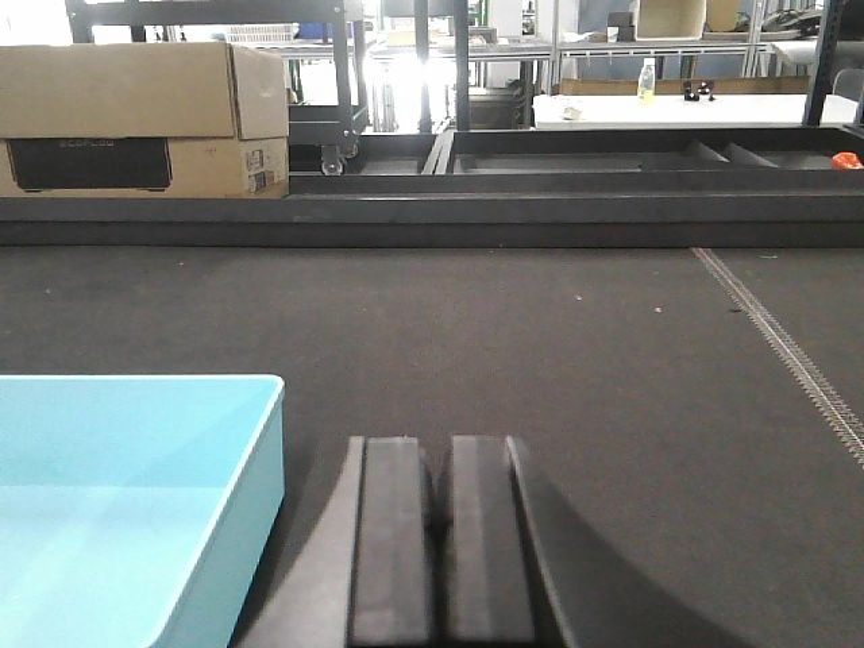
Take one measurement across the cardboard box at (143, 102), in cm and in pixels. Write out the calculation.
True size ≈ 21.4 cm
Opposite edges: (143, 43), (143, 195)
Size in the image = 195 − 43 = 152 px
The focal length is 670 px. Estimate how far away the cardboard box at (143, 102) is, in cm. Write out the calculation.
Depth = focal length × true size ÷ size in the image = 670 × 21.4 ÷ 152 = 94.3 cm
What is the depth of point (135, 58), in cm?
93.7
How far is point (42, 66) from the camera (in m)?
0.946
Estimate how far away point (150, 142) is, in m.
0.982
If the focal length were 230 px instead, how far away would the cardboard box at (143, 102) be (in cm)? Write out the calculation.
Depth = focal length × true size ÷ size in the image = 230 × 21.4 ÷ 152 = 32.4 cm
